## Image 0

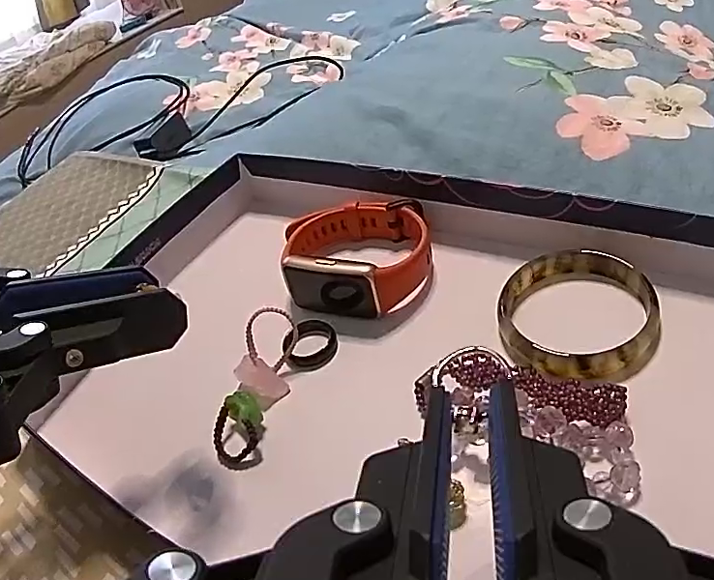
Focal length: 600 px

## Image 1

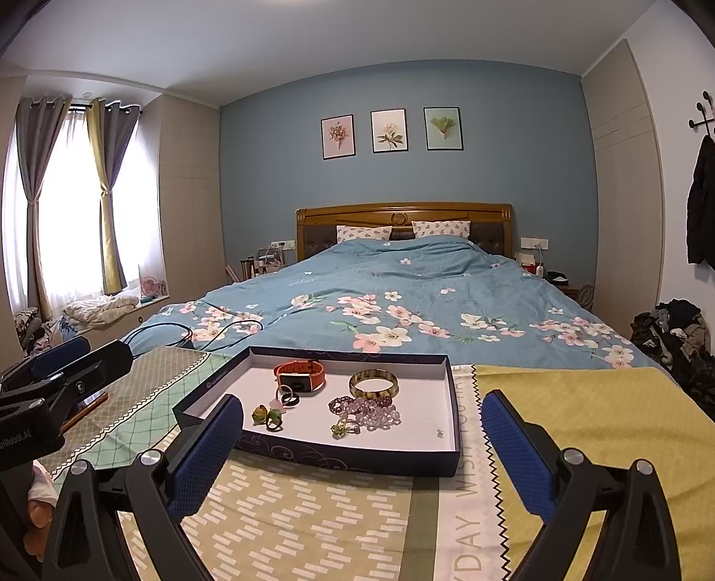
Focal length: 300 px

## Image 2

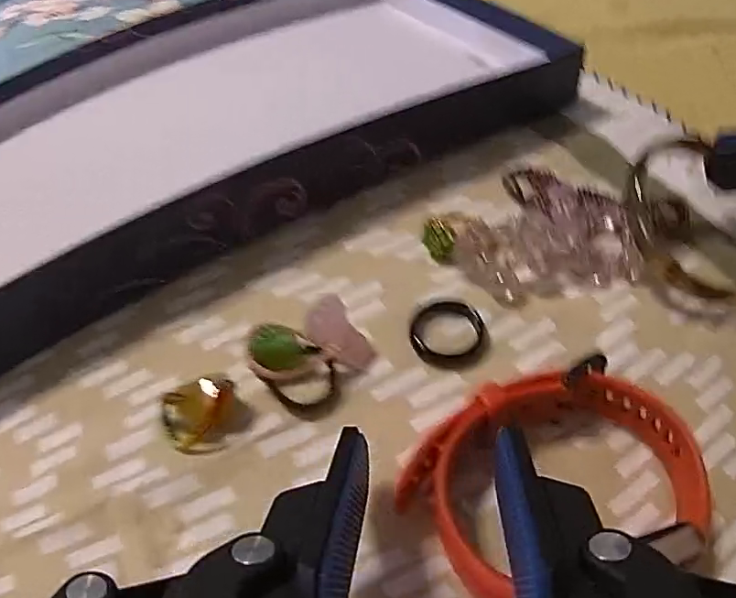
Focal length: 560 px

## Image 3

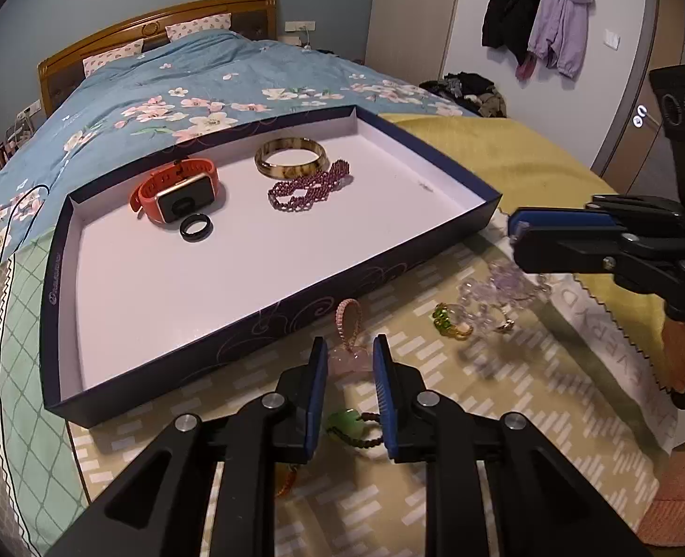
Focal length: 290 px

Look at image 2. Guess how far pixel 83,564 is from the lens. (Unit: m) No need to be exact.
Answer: roughly 0.12 meters
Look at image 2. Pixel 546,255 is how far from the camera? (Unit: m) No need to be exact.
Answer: roughly 0.19 meters
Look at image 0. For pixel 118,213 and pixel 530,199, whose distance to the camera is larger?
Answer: pixel 118,213
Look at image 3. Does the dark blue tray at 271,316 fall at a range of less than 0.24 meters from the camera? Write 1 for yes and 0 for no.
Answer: 1
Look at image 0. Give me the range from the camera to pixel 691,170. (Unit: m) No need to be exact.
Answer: roughly 0.38 meters
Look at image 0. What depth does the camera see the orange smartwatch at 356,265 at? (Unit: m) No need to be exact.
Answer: roughly 0.23 meters
